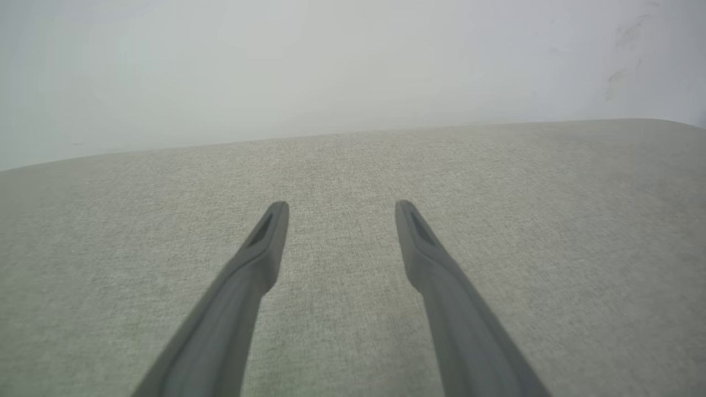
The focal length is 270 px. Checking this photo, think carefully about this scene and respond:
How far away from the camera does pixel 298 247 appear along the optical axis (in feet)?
0.57

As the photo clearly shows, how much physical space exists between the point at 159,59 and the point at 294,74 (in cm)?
21.3

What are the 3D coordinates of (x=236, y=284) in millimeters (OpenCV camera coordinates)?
(-30, 25, 69)

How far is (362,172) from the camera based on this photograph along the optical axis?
0.823 ft

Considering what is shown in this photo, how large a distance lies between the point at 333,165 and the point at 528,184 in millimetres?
175

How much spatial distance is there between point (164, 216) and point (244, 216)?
2.44 inches

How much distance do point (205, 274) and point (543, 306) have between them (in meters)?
0.19

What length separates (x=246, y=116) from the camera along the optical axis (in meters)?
0.49

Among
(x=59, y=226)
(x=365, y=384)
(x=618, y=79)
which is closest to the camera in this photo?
(x=365, y=384)

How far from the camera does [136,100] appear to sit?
0.45 metres

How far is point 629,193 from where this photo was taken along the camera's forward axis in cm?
22.4

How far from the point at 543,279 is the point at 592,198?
116 millimetres

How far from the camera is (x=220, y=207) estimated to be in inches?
8.19

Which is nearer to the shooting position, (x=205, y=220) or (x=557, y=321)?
(x=557, y=321)

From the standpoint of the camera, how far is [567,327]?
0.13m

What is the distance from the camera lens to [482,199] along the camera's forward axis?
0.22 meters

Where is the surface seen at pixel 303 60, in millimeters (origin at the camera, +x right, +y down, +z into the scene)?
(-82, -217, 455)

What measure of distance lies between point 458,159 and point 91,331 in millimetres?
296

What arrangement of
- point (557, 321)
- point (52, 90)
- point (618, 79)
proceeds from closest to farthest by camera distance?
1. point (557, 321)
2. point (52, 90)
3. point (618, 79)

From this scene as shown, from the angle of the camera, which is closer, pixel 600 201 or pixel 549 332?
pixel 549 332

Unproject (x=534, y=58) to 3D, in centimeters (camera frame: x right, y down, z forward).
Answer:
(35.9, -25.9, 52.3)

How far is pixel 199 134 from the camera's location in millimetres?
497

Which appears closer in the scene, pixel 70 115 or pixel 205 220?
pixel 205 220
